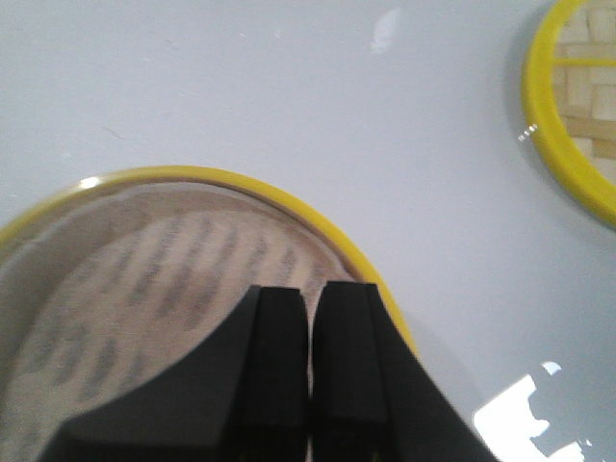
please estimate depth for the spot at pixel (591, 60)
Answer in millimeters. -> 337 millimeters
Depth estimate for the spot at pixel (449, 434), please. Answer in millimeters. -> 72 millimeters
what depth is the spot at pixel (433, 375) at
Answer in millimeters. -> 306 millimeters
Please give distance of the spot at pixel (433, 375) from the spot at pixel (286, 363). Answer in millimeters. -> 249 millimeters
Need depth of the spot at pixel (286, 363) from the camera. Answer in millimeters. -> 85 millimeters
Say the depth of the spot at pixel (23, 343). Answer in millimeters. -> 222 millimeters
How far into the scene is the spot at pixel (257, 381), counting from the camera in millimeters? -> 80 millimeters
